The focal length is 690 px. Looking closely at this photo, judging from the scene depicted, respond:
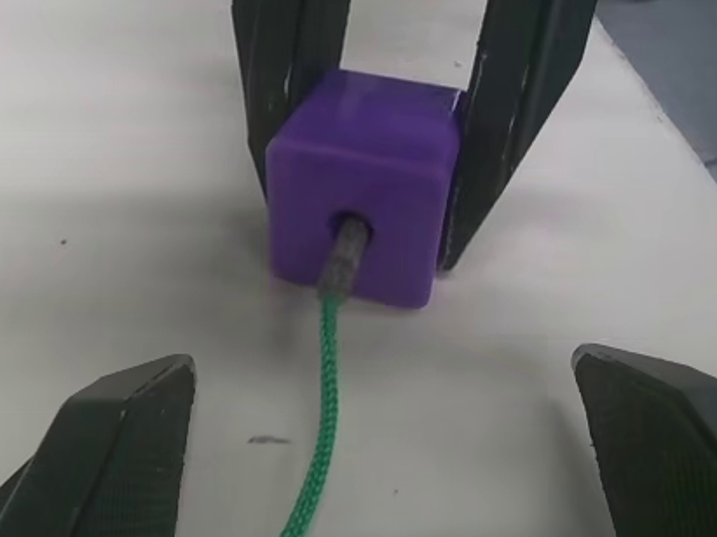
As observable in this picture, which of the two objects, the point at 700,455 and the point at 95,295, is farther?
the point at 95,295

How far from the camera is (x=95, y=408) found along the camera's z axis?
0.225 feet

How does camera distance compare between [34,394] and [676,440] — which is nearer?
[676,440]

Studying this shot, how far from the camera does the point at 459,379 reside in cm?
11.3

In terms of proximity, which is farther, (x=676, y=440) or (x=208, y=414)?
(x=208, y=414)

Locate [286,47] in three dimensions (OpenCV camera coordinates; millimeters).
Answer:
(-12, -37, 117)

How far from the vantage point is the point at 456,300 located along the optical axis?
0.414 feet

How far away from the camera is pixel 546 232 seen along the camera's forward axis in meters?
0.144

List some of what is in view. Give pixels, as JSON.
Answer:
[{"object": "lace", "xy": [299, 520]}]

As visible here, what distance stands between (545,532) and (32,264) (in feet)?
0.320

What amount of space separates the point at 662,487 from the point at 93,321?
8.9cm

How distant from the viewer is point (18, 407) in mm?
101

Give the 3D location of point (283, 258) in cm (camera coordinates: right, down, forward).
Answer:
(-1.3, -0.2, 12.1)

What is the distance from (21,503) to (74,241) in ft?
0.260

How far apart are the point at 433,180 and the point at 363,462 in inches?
1.71

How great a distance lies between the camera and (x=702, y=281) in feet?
0.453

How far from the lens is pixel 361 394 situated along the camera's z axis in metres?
0.109

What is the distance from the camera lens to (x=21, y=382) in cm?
10.4
